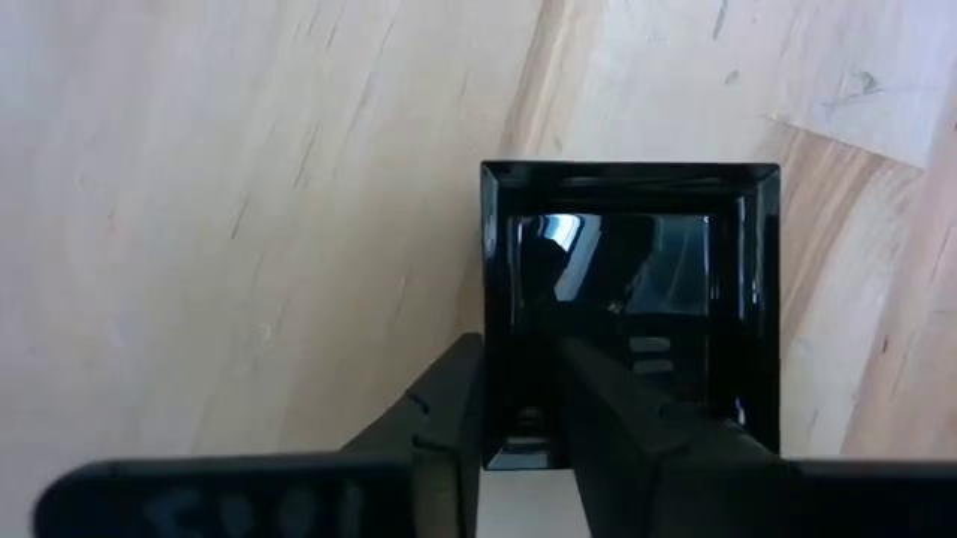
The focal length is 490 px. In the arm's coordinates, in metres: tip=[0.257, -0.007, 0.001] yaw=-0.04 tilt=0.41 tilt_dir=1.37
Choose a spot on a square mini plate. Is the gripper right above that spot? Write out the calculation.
Square mini plate: pixel (628, 284)
Where the gripper would land: (527, 358)
Gap right in the picture ≈ 0.019 m
Gap up in the picture ≈ 0.017 m
Picture right, in the arm's axes = (cos(yaw), sin(yaw)) = (cos(-0.04), sin(-0.04)) = (0.999, -0.040)
Picture up, in the arm's axes = (-sin(yaw), cos(yaw)) = (0.040, 0.999)
Move = gap right · picture right + gap up · picture up = 0.019 · (0.999, -0.040) + 0.017 · (0.040, 0.999) = (0.020, 0.016) m
Goal = tip + move = (0.257, -0.007) + (0.020, 0.016) = (0.277, 0.009) m
Length of the move = √(0.020² + 0.016²) = 0.026 m
Lined up (within 0.02 m)? 0.026 ≥ 0.02, so no
